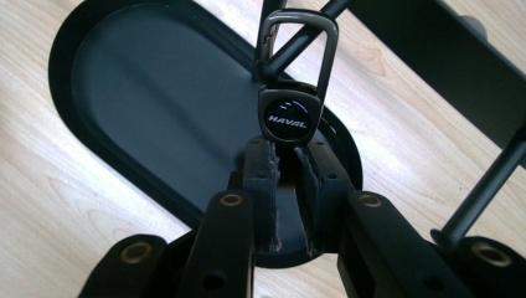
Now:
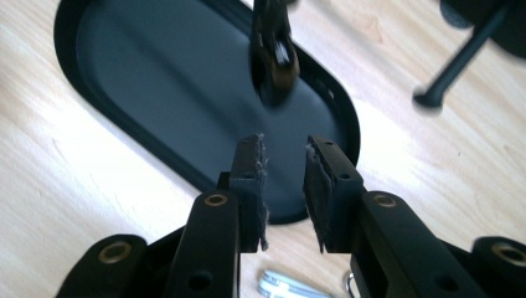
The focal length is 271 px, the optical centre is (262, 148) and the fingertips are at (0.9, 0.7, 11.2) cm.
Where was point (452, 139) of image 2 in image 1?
[453, 174]
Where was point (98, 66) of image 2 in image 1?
[94, 101]
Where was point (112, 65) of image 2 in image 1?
[108, 99]
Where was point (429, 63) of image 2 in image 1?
[433, 97]
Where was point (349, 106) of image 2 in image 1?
[349, 139]
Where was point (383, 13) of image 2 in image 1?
[387, 45]
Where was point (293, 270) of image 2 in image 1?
out of view
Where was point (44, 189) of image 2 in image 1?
[40, 229]
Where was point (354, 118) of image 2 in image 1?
[354, 151]
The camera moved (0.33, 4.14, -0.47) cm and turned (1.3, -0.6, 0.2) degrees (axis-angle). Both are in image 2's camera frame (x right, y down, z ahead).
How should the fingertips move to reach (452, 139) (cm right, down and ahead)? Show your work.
Match in image 1: (453, 174)
Lens distortion: small
Without the rotation = (453, 174) rotated by (-1.3, 0.6, -0.2) degrees = (458, 180)
Shift in y = 180 − 139 = 41 px
Pixels from centre = 180 − 148 = 32 px
Depth = (focal length × move down − pixels from centre × move ahead) ÷ shift = (271 × 4.14 − 32 × (-0.47)) ÷ 41 = (1121.94 − (-15.04)) ÷ 41 = 1136.98 ÷ 41 = 27.7 cm
Right of the camera ≈ 19.6 cm
Down from the camera ≈ -0.9 cm
Offset = (right, down, depth) − fingertips = (19.6, -0.9, 27.7) − (0.9, 0.7, 11.2) = (18.7, -1.6, 16.5) cm
If I closed now, would that point be between the fingertips? no
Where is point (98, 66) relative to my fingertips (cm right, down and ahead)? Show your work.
Match in image 1: (94, 101)
Lens distortion: small
Without the rotation = (94, 101) rotated by (-1.3, 0.6, -0.2) degrees = (98, 108)
Shift in y = 108 − 66 = 42 px
Pixels from centre = 108 − 148 = -40 px
Depth = (focal length × move down − pixels from centre × move ahead) ÷ shift = (271 × 4.14 − (-40) × (-0.47)) ÷ 42 = (1121.94 − 18.8) ÷ 42 = 1103.14 ÷ 42 = 26.3 cm
Right of the camera ≈ -16.1 cm
Down from the camera ≈ -8.1 cm
Offset = (right, down, depth) − fingertips = (-16.1, -8.1, 26.3) − (0.9, 0.7, 11.2) = (-17.0, -8.8, 15.1) cm
If I closed now, would that point be between the fingertips? no
